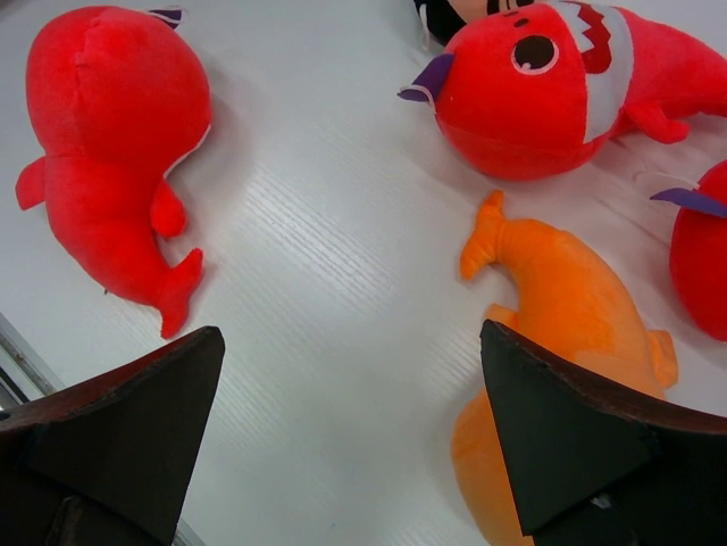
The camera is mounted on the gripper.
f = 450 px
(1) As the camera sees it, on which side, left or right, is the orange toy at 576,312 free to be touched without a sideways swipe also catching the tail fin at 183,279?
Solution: right
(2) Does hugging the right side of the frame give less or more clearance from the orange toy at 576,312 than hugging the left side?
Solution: less
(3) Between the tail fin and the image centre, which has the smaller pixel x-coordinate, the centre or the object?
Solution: the object
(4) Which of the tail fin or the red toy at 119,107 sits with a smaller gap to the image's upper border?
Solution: the red toy
